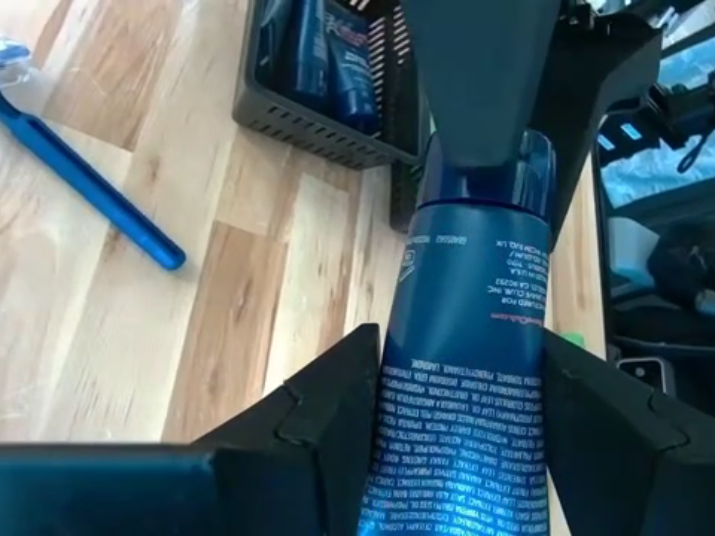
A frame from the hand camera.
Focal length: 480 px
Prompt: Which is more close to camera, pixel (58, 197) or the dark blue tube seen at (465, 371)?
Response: The dark blue tube seen at (465, 371).

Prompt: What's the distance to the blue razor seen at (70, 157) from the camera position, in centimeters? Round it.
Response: 22 cm.

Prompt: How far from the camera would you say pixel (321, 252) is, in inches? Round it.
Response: 12 in.

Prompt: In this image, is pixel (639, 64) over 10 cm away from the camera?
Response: Yes.

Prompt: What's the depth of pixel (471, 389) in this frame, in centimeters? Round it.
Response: 8 cm.

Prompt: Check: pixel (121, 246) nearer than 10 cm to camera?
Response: No.

